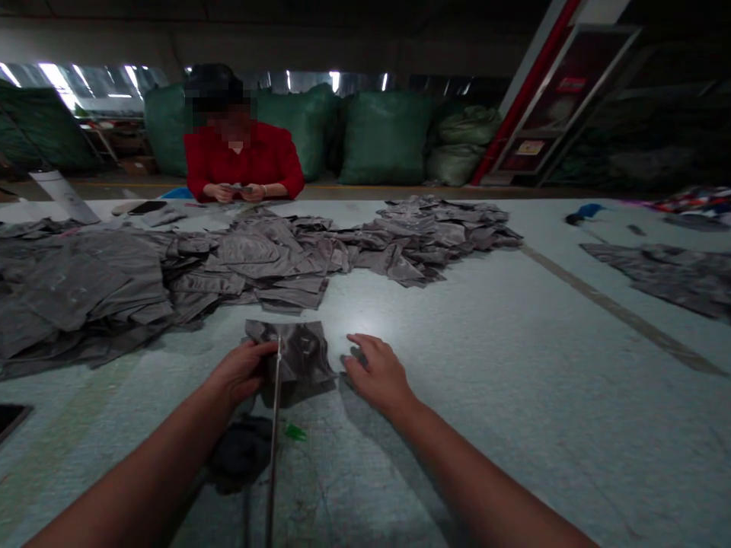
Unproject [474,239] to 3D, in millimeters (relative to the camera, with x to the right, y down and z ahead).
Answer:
(300, -130, 715)

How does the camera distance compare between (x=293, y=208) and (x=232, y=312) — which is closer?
(x=232, y=312)

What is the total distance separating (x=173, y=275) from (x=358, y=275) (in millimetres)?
394

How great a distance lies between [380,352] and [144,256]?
17.68 inches

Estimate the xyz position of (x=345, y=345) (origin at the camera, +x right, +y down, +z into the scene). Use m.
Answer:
(-0.037, 0.160, 0.404)

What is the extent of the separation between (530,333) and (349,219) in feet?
2.161

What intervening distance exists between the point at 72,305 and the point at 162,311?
0.143 metres

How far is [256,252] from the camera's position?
0.521 m

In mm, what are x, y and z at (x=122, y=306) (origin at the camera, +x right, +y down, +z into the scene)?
(-383, 69, 312)

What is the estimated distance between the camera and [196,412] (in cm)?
21.4

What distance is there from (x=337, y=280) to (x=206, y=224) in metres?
0.575

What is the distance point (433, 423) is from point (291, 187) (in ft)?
3.502

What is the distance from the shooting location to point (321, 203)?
3.353 feet

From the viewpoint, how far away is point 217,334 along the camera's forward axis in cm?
37.7

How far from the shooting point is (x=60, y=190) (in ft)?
1.868

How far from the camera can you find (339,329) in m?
0.429

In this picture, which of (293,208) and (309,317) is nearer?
(309,317)

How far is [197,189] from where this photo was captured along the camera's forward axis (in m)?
0.838

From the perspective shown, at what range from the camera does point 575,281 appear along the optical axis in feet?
2.255

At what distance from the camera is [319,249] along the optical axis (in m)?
0.572
